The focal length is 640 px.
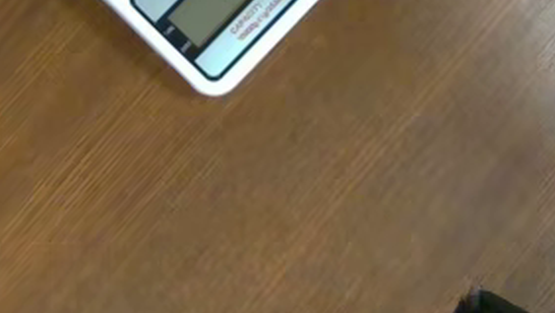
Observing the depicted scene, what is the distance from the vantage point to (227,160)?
0.30 m

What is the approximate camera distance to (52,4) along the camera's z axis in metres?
0.29

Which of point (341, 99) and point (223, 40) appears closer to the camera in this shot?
point (223, 40)

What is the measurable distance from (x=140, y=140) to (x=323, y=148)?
0.09 meters

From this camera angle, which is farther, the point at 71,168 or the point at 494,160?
the point at 494,160

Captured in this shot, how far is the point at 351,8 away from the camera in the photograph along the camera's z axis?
0.31 meters

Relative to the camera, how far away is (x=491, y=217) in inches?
12.43

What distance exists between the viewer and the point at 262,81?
30.5cm

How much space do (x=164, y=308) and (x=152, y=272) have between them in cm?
1.7

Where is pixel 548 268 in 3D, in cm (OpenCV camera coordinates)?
(11.8, 4.9, 31.8)

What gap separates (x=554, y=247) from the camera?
319mm

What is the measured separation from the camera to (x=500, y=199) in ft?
1.04

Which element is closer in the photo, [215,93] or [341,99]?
[215,93]

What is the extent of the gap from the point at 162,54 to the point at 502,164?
0.16m

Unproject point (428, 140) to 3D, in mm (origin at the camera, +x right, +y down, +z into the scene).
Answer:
(68, -8, 313)

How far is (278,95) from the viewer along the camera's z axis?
30.6 centimetres

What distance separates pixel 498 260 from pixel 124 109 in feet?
0.60

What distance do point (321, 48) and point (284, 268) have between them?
0.10m

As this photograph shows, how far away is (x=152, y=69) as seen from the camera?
11.76 inches

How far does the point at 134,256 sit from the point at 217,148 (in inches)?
2.48

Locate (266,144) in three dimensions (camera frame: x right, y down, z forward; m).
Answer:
(-0.006, -0.006, 0.304)
